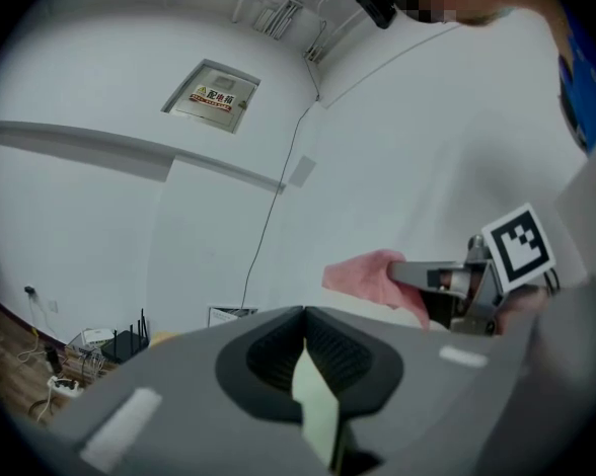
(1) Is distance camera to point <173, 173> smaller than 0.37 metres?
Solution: No.
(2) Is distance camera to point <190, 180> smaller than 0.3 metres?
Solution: No.
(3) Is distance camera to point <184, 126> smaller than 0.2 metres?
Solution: No.
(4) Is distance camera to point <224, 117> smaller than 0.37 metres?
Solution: No.
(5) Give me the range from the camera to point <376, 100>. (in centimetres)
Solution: 53.3
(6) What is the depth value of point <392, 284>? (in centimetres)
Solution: 18.9
